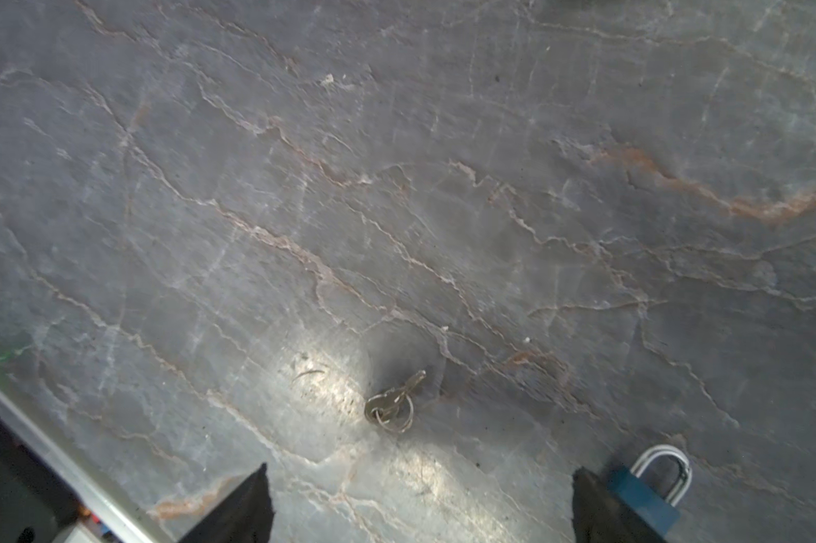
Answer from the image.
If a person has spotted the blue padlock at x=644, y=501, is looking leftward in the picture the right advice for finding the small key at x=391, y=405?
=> yes
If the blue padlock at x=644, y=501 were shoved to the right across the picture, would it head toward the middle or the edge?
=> the edge
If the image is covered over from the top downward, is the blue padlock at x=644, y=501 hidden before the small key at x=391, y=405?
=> no
